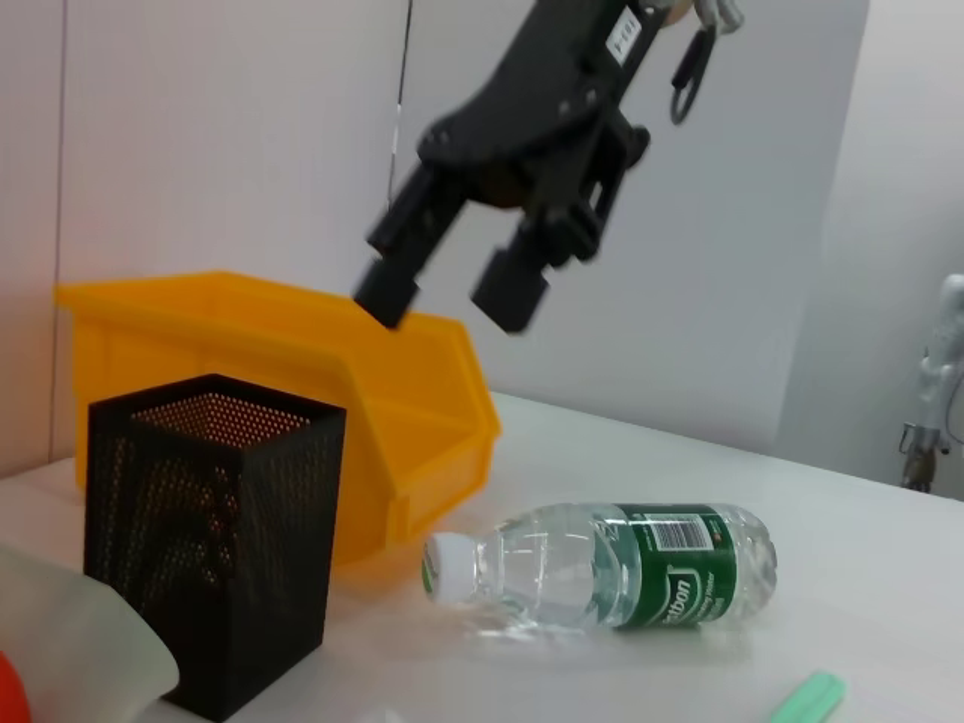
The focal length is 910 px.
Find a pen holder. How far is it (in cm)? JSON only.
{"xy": [213, 470], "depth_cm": 32.8}
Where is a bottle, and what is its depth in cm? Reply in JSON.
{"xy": [564, 565], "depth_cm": 43.3}
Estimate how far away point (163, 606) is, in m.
0.349
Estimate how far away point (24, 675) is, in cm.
32.0
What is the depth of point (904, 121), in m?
2.290
